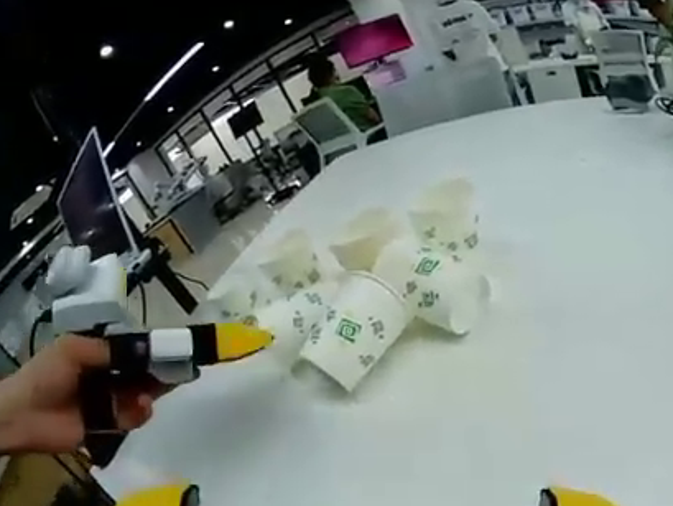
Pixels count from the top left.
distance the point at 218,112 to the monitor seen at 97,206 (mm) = 5503
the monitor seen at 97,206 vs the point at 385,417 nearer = point at 385,417
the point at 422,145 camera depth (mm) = 892
